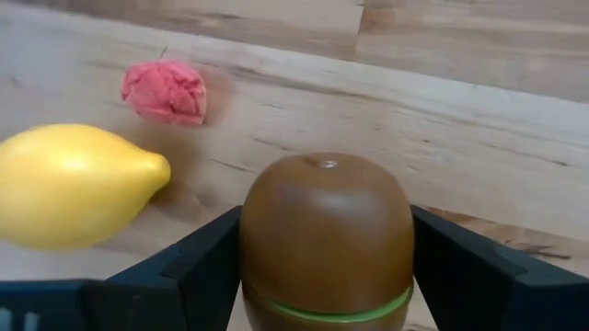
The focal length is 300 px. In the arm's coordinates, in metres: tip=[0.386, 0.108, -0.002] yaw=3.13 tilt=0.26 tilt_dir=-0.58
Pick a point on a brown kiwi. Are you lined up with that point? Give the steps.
Brown kiwi: at (327, 240)
Going straight down, the gripper lands at: (328, 217)
Offset right in the image ≈ 0.005 m
Offset up in the image ≈ 0.010 m (measured in the arm's xy plane; from this camera angle, the point appears below the landing spot)
Image right, in the arm's axes = (cos(yaw), sin(yaw)) = (cos(3.13), sin(3.13)) = (-1.000, 0.012)
Image up, in the arm's axes = (-sin(yaw), cos(yaw)) = (-0.012, -1.000)
Move = offset right × image right + offset up × image up = 0.005 × (-1.000, 0.012) + 0.010 × (-0.012, -1.000) = (-0.005, -0.010) m
Goal = tip + move = (0.386, 0.108) + (-0.005, -0.010) = (0.381, 0.098) m
Length of the move = √((-0.005)² + (-0.010)²) = 0.011 m
Lined up (within 0.02 m)? 0.011 < 0.02, so yes
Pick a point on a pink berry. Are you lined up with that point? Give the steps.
Pink berry: at (167, 91)
Going straight down, the gripper lands at: (328, 217)
Offset right in the image ≈ -0.050 m
Offset up in the image ≈ 0.044 m
Image right, in the arm's axes = (cos(yaw), sin(yaw)) = (cos(3.13), sin(3.13)) = (-1.000, 0.012)
Image up, in the arm's axes = (-sin(yaw), cos(yaw)) = (-0.012, -1.000)
Move = offset right × image right + offset up × image up = -0.050 × (-1.000, 0.012) + 0.044 × (-0.012, -1.000) = (0.049, -0.045) m
Goal = tip + move = (0.386, 0.108) + (0.049, -0.045) = (0.435, 0.063) m
Length of the move = √(0.049² + (-0.045)²) = 0.067 m
Lined up (within 0.02 m)? 0.067 ≥ 0.02, so no
